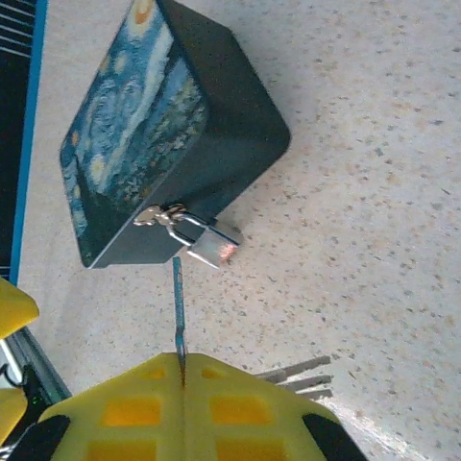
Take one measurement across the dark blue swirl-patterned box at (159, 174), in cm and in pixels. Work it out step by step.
Real span: about 19.5 cm
Opposite edges: (115, 264), (231, 32)
Apparent span = sqrt((231 - 115)^2 + (264 - 32)^2) = 259 px
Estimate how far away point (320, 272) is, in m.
0.219
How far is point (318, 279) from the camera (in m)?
0.220
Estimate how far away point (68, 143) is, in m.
0.332
